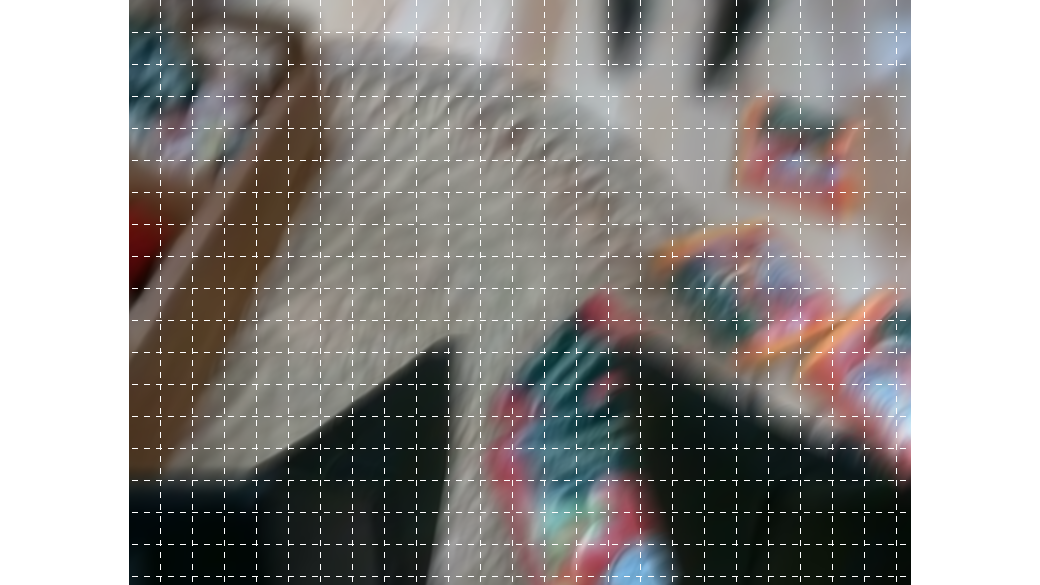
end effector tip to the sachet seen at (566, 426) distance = 11.0cm.
